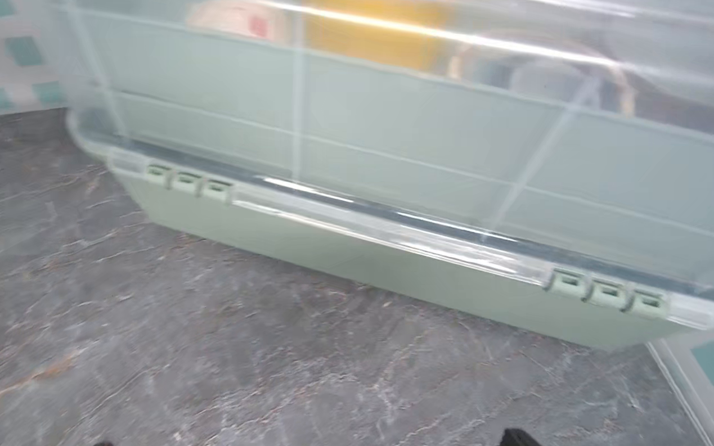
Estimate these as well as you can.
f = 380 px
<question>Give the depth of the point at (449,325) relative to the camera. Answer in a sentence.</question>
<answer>In camera coordinates, the point at (449,325) has a depth of 319 mm.</answer>
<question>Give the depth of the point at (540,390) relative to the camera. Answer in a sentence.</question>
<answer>In camera coordinates, the point at (540,390) has a depth of 302 mm.</answer>
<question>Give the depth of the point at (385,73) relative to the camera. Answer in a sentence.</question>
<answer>In camera coordinates, the point at (385,73) has a depth of 177 mm.</answer>
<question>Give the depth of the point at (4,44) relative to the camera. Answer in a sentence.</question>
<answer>In camera coordinates, the point at (4,44) has a depth of 368 mm.</answer>
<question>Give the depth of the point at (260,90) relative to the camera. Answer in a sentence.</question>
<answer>In camera coordinates, the point at (260,90) has a depth of 191 mm.</answer>
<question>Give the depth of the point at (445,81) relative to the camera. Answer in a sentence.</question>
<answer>In camera coordinates, the point at (445,81) has a depth of 176 mm.</answer>
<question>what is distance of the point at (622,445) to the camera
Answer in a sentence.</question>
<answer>The distance between the lens and the point at (622,445) is 289 mm.</answer>
